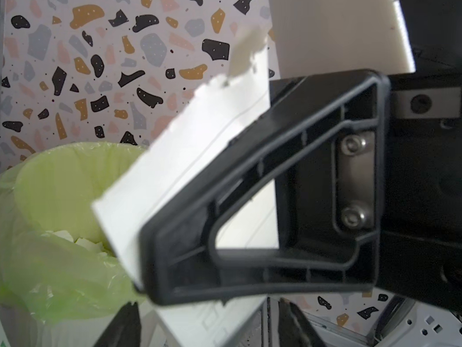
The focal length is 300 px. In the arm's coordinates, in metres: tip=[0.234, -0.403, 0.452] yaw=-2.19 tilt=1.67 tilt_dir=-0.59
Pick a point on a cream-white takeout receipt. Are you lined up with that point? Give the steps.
Cream-white takeout receipt: at (196, 149)
Where the gripper would land, going straight down: (211, 318)
Offset right in the picture ~ -0.020 m
Offset up in the picture ~ -0.014 m (as if seen from straight overhead; perspective puts the point's pixel above the landing spot)
Picture right, in the arm's axes = (cos(yaw), sin(yaw)) = (cos(-2.19), sin(-2.19)) = (-0.580, -0.814)
Picture up, in the arm's axes = (-sin(yaw), cos(yaw)) = (0.814, -0.580)
Move = offset right * picture right + offset up * picture up = -0.020 * (-0.580, -0.814) + (-0.014) * (0.814, -0.580) = (0.000, 0.024) m
Goal = tip + move = (0.234, -0.403) + (0.000, 0.024) = (0.234, -0.379) m
Length of the move = sqrt(0.000**2 + 0.024**2) = 0.024 m
Lined up (within 0.02 m)? 0.024 >= 0.02, so no
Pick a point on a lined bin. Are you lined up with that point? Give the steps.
Lined bin: at (50, 194)
Where the gripper would land, going straight down: (211, 318)
Offset right in the picture ~ -0.188 m
Offset up in the picture ~ 0.315 m
Picture right, in the arm's axes = (cos(yaw), sin(yaw)) = (cos(-2.19), sin(-2.19)) = (-0.580, -0.814)
Picture up, in the arm's axes = (-sin(yaw), cos(yaw)) = (0.814, -0.580)
Move = offset right * picture right + offset up * picture up = -0.188 * (-0.580, -0.814) + 0.315 * (0.814, -0.580) = (0.365, -0.030) m
Goal = tip + move = (0.234, -0.403) + (0.365, -0.030) = (0.599, -0.433) m
Length of the move = sqrt(0.365**2 + (-0.030)**2) = 0.366 m
Lined up (within 0.02 m)? 0.366 >= 0.02, so no
